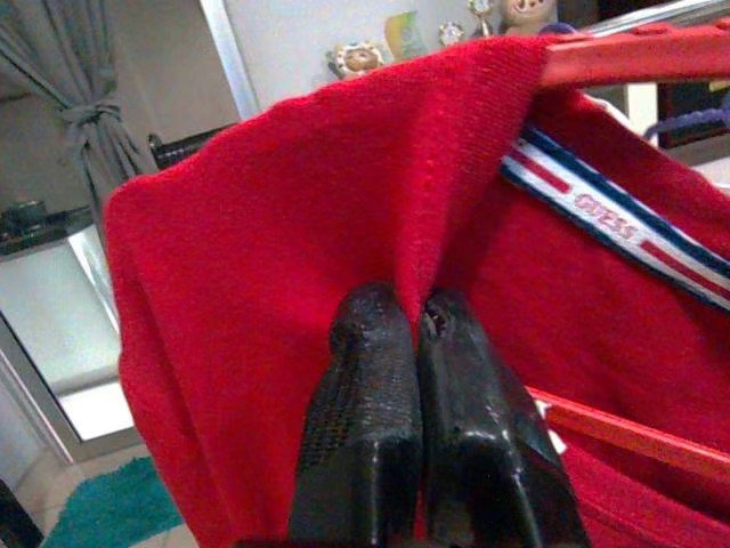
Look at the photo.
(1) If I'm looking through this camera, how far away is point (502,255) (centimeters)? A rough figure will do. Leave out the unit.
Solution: 10
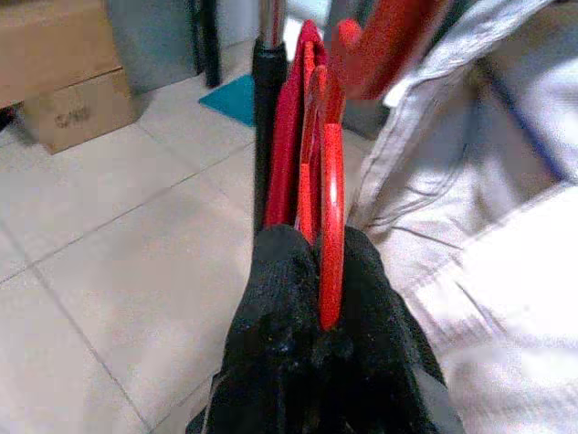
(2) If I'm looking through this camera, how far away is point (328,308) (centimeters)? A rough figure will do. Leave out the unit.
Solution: 6
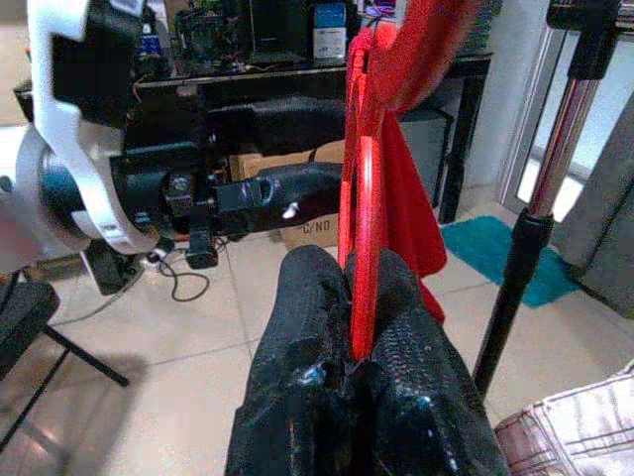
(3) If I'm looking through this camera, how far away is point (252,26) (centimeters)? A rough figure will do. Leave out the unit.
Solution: 104
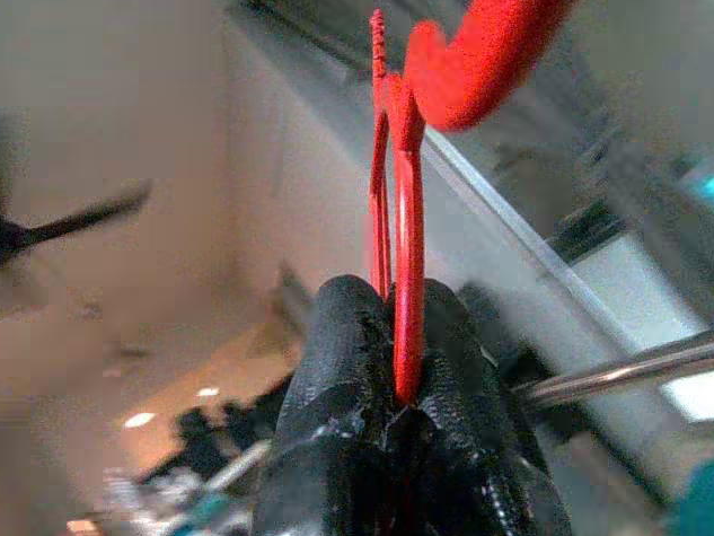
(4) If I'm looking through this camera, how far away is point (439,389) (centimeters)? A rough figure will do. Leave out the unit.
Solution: 6
